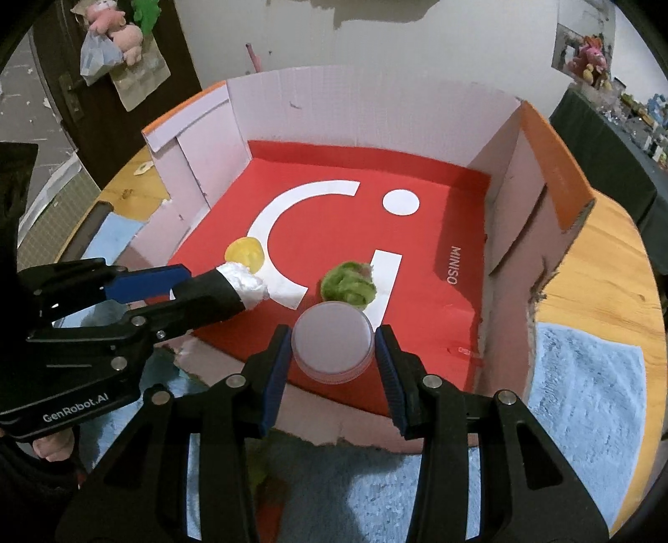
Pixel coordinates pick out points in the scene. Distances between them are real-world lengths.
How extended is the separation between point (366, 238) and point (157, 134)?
7.66 inches

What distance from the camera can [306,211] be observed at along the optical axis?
0.222 metres

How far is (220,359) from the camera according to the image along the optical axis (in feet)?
0.471

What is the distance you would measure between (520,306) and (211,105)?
296 millimetres

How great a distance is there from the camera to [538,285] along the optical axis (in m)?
0.098

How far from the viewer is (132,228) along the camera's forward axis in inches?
9.95

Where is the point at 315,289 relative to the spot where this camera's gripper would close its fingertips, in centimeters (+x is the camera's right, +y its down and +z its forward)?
(-1.2, -2.1, 4.9)

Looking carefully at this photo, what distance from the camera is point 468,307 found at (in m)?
0.153

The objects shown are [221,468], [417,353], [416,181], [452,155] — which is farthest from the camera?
[416,181]

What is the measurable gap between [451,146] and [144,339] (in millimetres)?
246

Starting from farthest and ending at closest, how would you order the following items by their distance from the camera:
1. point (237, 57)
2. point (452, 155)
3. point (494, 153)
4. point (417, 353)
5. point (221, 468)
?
1. point (237, 57)
2. point (452, 155)
3. point (494, 153)
4. point (417, 353)
5. point (221, 468)

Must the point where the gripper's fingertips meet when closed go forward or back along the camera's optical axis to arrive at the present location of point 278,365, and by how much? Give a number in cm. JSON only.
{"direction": "back", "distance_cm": 3.8}

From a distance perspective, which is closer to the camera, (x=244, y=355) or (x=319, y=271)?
(x=244, y=355)

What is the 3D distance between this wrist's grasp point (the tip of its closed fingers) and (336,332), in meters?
0.015

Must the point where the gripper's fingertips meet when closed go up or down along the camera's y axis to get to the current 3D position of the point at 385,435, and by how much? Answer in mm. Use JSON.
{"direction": "down", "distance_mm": 35}

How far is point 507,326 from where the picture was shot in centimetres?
11.9

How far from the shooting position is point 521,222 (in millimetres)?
130

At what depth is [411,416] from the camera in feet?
0.215

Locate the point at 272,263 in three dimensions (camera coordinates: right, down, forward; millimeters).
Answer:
(-45, -2, 193)

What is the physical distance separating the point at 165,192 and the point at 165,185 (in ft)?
0.455

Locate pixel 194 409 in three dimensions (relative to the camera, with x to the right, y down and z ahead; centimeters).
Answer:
(-4.4, 4.7, 6.6)

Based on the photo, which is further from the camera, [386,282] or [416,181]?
[416,181]

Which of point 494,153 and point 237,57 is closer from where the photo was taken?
point 494,153

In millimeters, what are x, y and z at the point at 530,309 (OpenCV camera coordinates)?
(102, 22, 102)

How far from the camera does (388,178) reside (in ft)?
0.761

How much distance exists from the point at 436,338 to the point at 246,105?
0.888ft

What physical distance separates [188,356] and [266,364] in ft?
0.245
